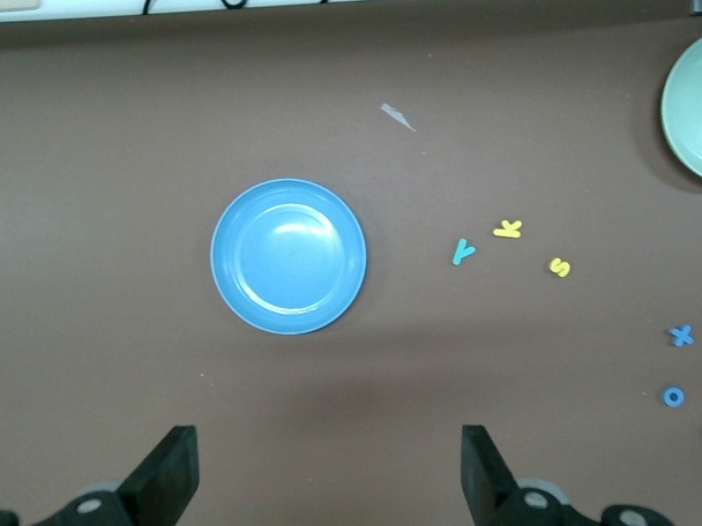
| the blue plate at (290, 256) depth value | 58.6 centimetres |
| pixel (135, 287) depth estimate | 60.6 centimetres |
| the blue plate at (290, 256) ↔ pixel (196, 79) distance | 26.6 centimetres |
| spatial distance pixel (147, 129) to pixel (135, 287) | 21.2 centimetres |
